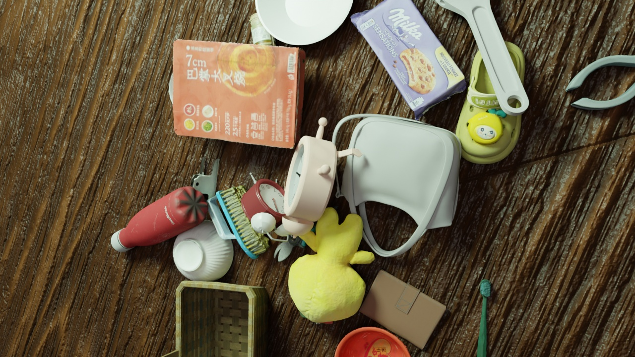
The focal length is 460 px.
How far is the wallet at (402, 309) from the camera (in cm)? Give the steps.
Edge pixels: (369, 289), (434, 328)
Real span across the view ≈ 12.6 cm
Apparent span = √((434 - 369)² + (328 - 289)²) = 76 px
Distance from the camera = focal length · real span / apparent span = 460 · 12.6 / 76 = 76.3 cm
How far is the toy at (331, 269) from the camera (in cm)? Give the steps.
Edge pixels: (331, 207), (331, 323)
Real span across the view ≈ 19.2 cm
Apparent span = 323 - 207 = 116 px
Distance from the camera = focal length · real span / apparent span = 460 · 19.2 / 116 = 76.1 cm
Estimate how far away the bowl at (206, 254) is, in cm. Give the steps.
Edge pixels: (172, 250), (233, 250)
Real span across the view ≈ 11.4 cm
Apparent span = 233 - 172 = 61 px
Distance from the camera = focal length · real span / apparent span = 460 · 11.4 / 61 = 86.0 cm
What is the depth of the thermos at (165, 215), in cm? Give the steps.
Edge pixels: (111, 245), (205, 198)
Real span across the view ≈ 19.7 cm
Apparent span = √((205 - 111)² + (245 - 198)²) = 105 px
Distance from the camera = focal length · real span / apparent span = 460 · 19.7 / 105 = 86.3 cm
